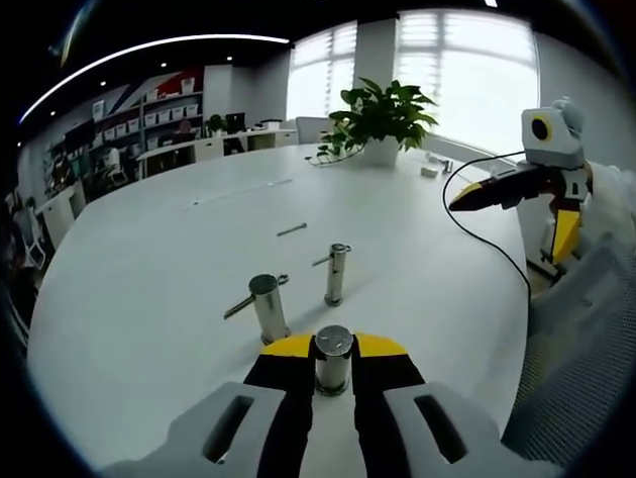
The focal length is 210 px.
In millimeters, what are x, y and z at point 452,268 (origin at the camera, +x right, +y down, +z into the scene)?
(183, 40, 248)

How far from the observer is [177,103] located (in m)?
3.261

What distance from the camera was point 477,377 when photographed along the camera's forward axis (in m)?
0.116

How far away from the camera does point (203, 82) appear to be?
3.378 metres

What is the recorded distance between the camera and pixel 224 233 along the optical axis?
1.009 feet

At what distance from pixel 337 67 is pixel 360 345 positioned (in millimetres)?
3606

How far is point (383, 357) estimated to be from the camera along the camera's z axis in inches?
3.05

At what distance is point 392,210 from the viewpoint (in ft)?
1.317

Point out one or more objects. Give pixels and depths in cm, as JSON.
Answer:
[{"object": "bare metal pin", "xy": [333, 368], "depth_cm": 10.1}]

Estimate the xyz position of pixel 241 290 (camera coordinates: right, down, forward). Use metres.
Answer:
(-0.081, 0.054, 0.211)

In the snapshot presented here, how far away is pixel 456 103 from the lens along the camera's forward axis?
1565 millimetres

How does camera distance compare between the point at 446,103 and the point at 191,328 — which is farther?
the point at 446,103

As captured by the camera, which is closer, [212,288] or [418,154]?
[212,288]

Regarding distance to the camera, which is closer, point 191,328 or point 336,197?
point 191,328

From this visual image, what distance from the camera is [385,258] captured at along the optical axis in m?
0.267

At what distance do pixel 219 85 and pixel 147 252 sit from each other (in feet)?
17.784

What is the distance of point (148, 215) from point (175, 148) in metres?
2.769

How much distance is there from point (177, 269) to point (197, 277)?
41 mm
